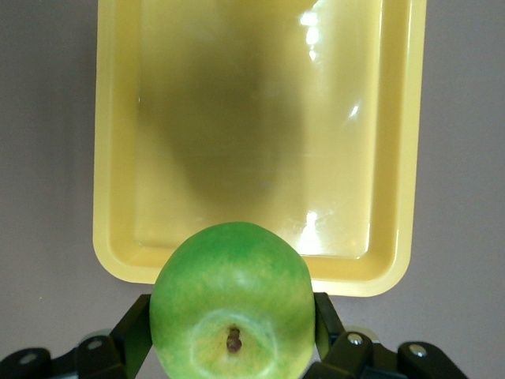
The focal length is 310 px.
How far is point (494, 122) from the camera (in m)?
0.26
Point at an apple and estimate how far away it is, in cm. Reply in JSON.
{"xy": [233, 312], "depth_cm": 12.4}
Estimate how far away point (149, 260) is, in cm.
26.4
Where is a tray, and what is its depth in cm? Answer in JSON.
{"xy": [252, 118], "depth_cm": 27.1}
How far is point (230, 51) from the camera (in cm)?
27.0
